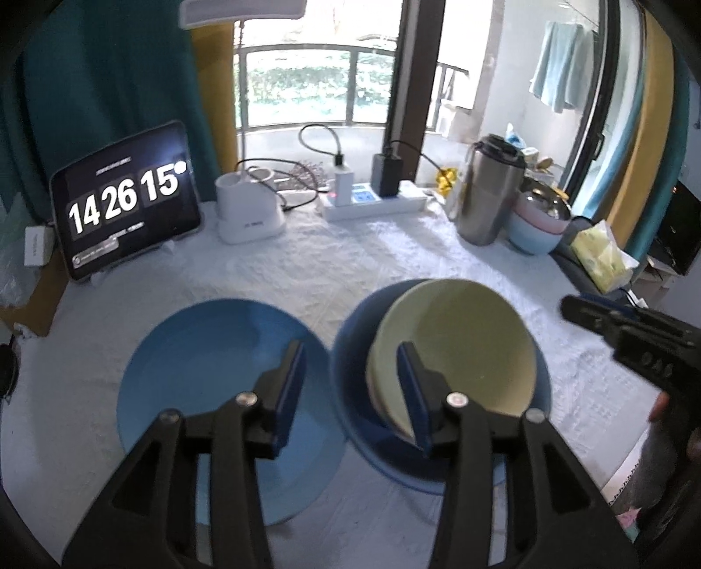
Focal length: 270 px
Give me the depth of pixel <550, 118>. approximately 144.5 centimetres
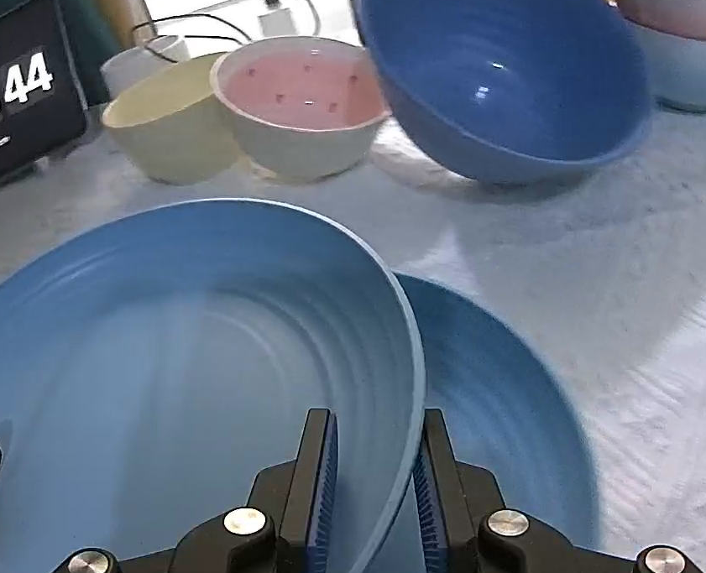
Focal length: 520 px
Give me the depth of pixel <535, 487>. approximately 15.0 centimetres
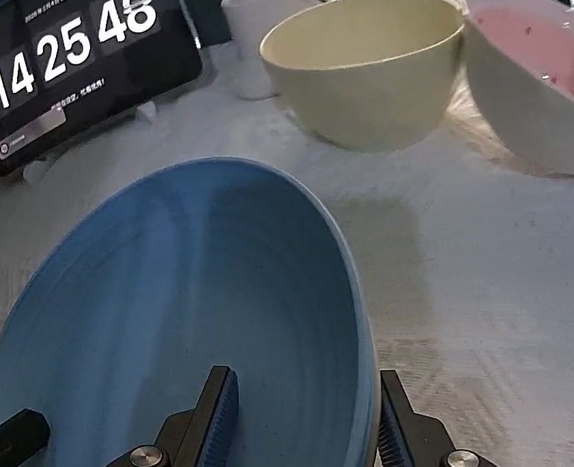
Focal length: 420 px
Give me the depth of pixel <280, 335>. approximately 13.7 centimetres
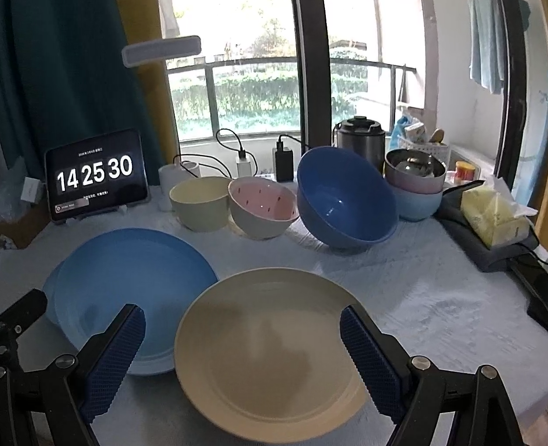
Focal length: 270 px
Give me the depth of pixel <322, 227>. approximately 33.3 centimetres
